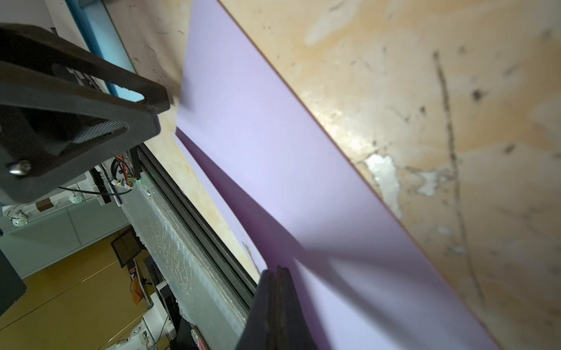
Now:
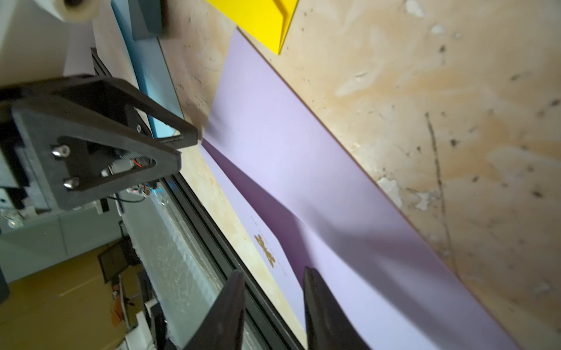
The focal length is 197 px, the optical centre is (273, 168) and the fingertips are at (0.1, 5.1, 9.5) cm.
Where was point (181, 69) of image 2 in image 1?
[132, 37]
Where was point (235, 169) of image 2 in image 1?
[205, 157]
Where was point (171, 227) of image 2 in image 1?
[161, 217]
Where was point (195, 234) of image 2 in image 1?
[183, 223]
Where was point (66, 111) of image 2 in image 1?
out of view
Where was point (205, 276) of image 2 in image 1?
[199, 264]
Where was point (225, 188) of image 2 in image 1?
[200, 177]
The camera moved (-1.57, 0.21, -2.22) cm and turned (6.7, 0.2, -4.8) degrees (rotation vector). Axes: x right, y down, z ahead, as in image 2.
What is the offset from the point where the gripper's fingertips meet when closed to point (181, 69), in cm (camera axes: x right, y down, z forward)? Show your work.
Match in image 1: (132, 37)
Lens distortion: small
Corrected for the turn = (132, 37) rotated by (-6.7, -0.2, 4.8) degrees = (151, 57)
Disparity in x = 151 - 181 = -30 px
Pixels from centre = 151 - 273 = -122 px
Depth = (focal length × move right - pixels from centre × move ahead) / disparity = (197 × (-1.57) - (-122) × (-2.22)) / (-30) = (-309.29 - 270.84) / (-30) = -580.13 / (-30) = 19.3 cm
Right of the camera ≈ -9.1 cm
Down from the camera ≈ -9.0 cm
Offset = (right, down, depth) - fingertips = (-9.1, -9.0, 19.3) - (0.1, 5.1, 9.5) = (-9.2, -14.1, 9.8) cm
Would closing now pinch that exact spot? no
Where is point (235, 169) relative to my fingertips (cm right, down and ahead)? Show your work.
Match in image 1: (205, 157)
Lens distortion: small
Corrected for the turn = (205, 157) rotated by (-6.7, -0.2, 4.8) degrees = (205, 174)
Disparity in x = 205 - 235 = -30 px
Pixels from centre = 205 - 273 = -68 px
Depth = (focal length × move right - pixels from centre × move ahead) / disparity = (197 × (-1.57) - (-68) × (-2.22)) / (-30) = (-309.29 - 150.96) / (-30) = -460.25 / (-30) = 15.3 cm
Right of the camera = (x - centre x) × depth / focal length = (235 - 273) × 15.3 / 197 = -3.0 cm
Down from the camera = (y - centre y) × depth / focal length = (169 - 168) × 15.3 / 197 = 0.1 cm
Offset = (right, down, depth) - fingertips = (-3.0, 0.1, 15.3) - (0.1, 5.1, 9.5) = (-3.1, -5.0, 5.8) cm
Would closing now pinch that exact spot? no
